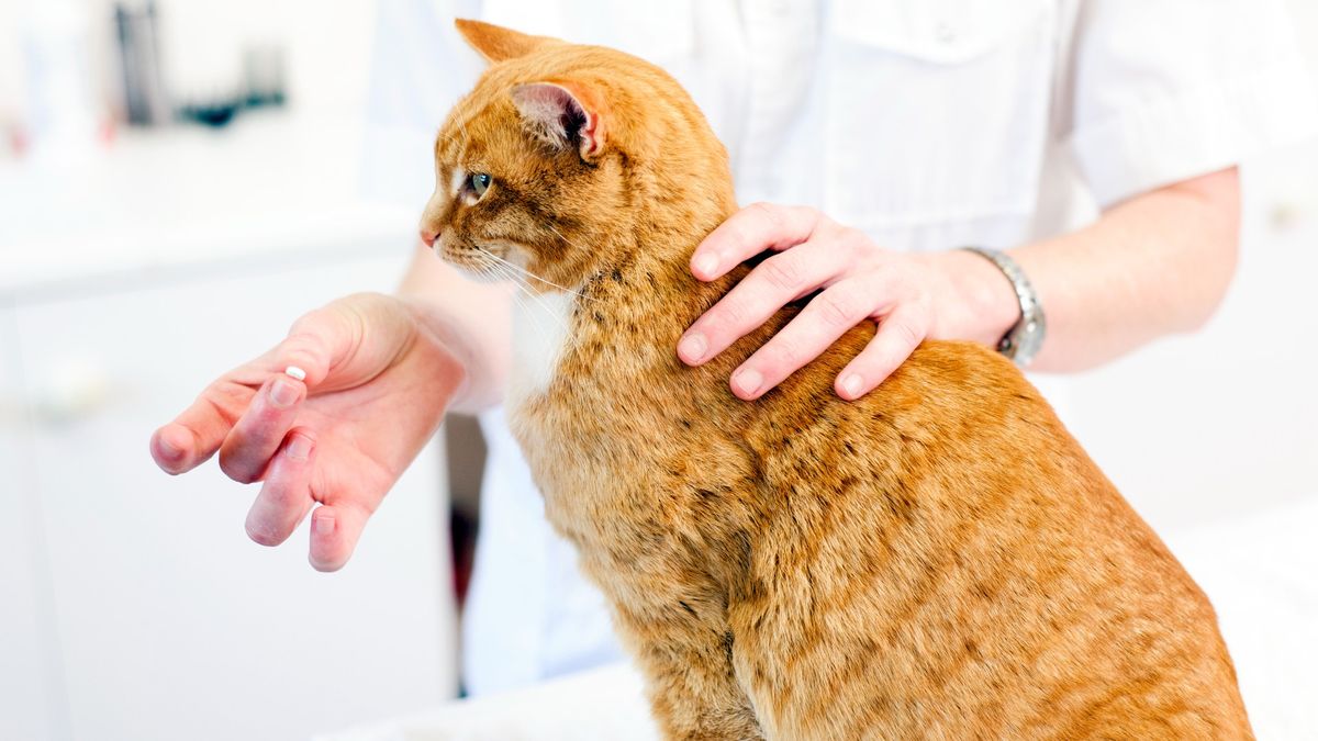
Prompt: What's the z-distance of the wristwatch from the camera, in inches? Reply in plain English.
Response: The camera is 31.6 inches from the wristwatch.

